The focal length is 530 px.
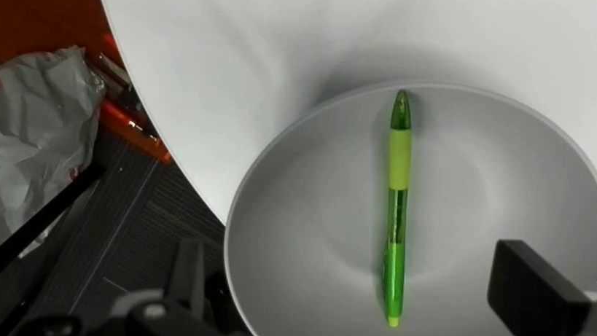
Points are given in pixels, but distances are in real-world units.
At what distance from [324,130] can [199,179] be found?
0.085m

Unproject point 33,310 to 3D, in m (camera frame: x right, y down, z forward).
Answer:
(-0.686, 0.370, 1.310)

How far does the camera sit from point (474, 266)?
1.034 ft

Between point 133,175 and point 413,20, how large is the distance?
0.974 metres

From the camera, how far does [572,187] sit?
26.5cm

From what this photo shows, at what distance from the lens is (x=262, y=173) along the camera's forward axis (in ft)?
0.790

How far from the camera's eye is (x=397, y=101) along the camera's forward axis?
26.8 centimetres

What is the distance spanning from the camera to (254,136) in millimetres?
301

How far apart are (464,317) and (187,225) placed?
95.4 centimetres

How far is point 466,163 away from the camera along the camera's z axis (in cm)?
29.9

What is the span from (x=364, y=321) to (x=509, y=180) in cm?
11.1

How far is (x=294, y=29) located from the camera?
11.05 inches

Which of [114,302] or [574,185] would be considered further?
[114,302]

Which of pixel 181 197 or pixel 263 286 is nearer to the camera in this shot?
pixel 263 286

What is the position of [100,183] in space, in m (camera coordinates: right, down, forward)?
(-0.443, 0.034, 1.163)

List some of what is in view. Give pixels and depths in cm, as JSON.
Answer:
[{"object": "gray bowl", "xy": [305, 248], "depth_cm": 30.2}, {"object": "pen", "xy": [398, 214], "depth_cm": 29.4}]

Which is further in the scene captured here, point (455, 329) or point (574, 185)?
point (455, 329)

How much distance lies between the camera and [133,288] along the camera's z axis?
4.153 ft
